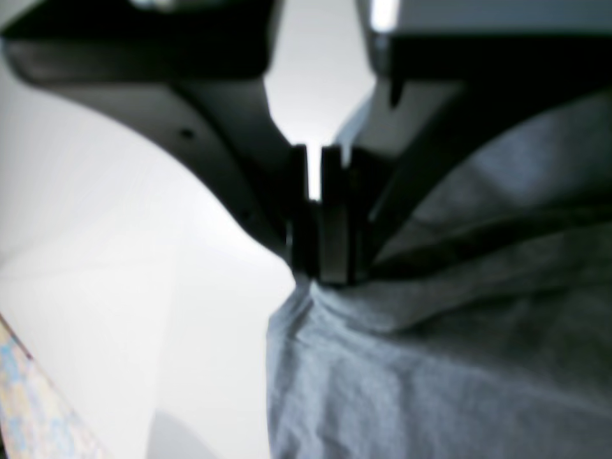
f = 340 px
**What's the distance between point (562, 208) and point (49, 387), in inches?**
~33.3 in

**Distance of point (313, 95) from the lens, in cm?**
~24.6 cm

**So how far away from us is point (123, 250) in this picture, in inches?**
~17.2 in

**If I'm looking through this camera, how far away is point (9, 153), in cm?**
~57.4 cm

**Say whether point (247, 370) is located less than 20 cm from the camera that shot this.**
no

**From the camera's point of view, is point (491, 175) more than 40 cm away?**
no

